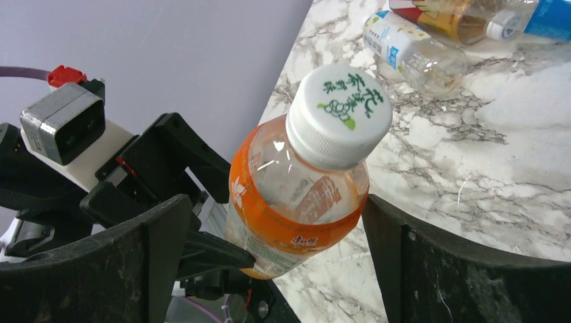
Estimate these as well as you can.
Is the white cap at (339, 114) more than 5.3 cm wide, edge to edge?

no

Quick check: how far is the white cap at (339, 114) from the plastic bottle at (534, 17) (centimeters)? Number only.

30.4

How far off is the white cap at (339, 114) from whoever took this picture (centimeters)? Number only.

8.9

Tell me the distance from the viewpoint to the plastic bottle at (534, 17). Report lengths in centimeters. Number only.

26.8

